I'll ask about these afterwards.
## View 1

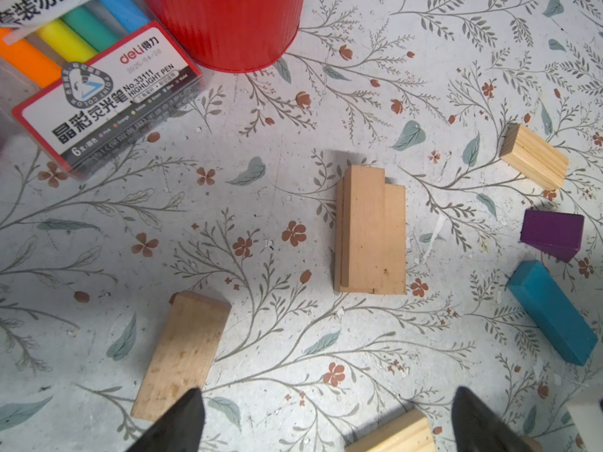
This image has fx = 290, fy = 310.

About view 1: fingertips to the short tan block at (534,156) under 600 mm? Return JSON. {"answer": true}
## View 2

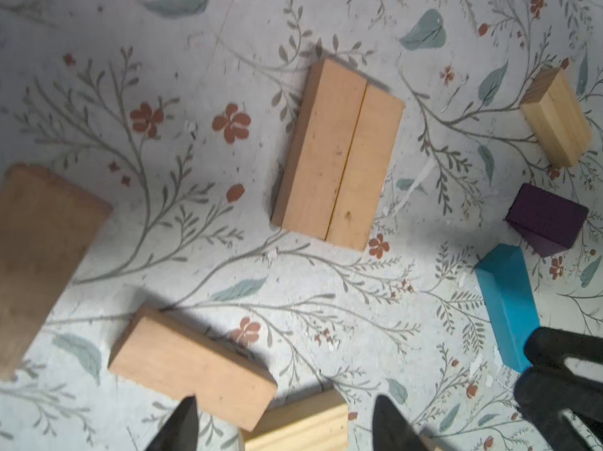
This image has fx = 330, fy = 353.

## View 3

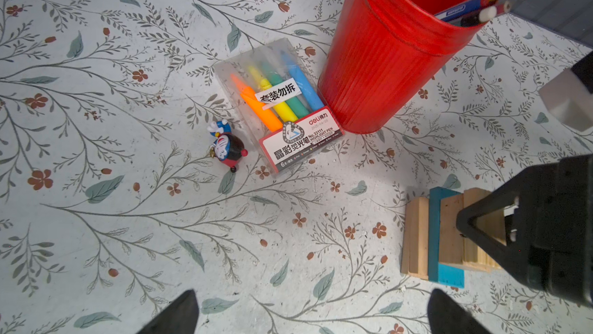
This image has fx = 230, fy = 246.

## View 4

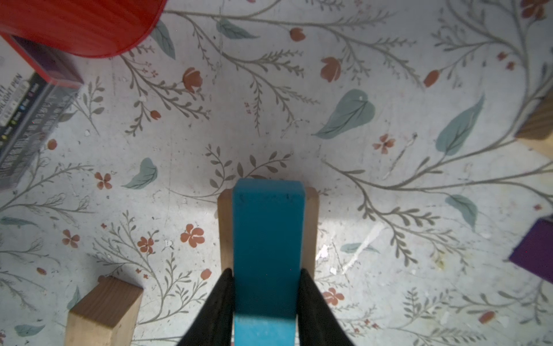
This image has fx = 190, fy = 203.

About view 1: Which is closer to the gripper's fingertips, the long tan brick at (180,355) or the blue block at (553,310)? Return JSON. {"answer": "long tan brick"}
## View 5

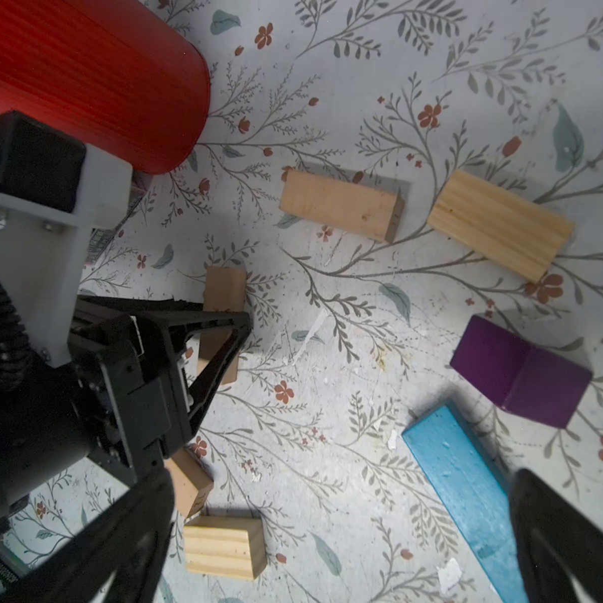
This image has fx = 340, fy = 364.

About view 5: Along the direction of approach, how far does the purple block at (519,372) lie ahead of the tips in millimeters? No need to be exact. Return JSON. {"answer_mm": 51}
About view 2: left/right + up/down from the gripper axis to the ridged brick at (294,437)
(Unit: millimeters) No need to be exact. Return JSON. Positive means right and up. {"right_mm": 7, "up_mm": -84}
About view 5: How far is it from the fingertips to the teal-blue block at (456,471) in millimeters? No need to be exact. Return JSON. {"answer_mm": 97}
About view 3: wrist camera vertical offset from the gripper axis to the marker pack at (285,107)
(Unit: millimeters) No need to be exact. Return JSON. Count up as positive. {"up_mm": 30}
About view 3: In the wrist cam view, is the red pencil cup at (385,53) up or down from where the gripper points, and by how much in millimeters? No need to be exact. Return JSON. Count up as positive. {"up_mm": 83}
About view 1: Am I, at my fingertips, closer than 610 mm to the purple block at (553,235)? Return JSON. {"answer": true}
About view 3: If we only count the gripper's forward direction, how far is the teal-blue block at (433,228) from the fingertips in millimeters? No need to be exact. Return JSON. {"answer_mm": 126}
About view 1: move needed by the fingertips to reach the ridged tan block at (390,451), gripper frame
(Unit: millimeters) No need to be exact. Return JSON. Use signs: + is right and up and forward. {"right_mm": 44, "up_mm": -119, "forward_mm": 53}
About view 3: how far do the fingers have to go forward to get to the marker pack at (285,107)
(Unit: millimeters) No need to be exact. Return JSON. {"answer_mm": 206}
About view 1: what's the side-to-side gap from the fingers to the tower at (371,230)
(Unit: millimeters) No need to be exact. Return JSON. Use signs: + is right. {"right_mm": 31}
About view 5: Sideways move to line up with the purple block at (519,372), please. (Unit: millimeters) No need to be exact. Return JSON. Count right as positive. {"right_mm": 76}
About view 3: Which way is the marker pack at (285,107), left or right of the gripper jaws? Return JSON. {"answer": "left"}
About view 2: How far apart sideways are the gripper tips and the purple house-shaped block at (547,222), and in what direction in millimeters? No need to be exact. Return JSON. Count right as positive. {"right_mm": 181}
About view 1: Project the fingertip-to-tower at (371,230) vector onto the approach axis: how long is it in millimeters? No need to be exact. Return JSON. {"answer_mm": 111}
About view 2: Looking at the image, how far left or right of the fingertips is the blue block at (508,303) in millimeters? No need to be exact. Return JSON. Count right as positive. {"right_mm": 154}
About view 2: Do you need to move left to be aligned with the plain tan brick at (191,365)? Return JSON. {"answer": true}
